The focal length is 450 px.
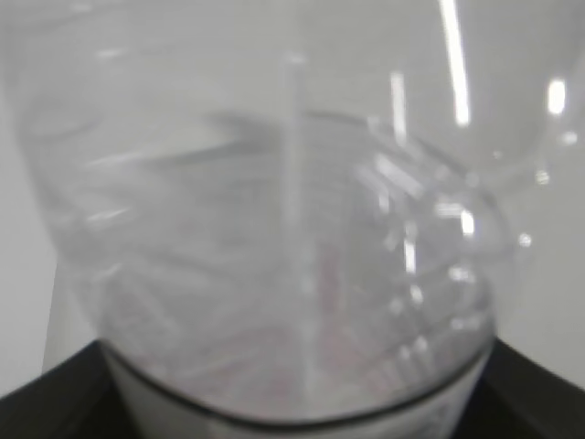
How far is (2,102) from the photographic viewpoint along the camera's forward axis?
0.21 m

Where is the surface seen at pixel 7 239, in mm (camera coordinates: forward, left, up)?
(216, 137, -17)

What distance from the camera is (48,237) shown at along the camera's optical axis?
0.24 m

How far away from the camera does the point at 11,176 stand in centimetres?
21.8

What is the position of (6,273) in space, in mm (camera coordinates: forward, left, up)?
(215, 137, -33)

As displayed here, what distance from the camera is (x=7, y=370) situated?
0.708 ft

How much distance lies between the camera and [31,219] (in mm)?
229

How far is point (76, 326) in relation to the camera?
26.0 centimetres

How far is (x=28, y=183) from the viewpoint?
0.23 m

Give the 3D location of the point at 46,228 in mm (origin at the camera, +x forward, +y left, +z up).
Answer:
(240, 132, -13)

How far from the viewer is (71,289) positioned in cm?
25.3

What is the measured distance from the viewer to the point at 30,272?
22.9 centimetres
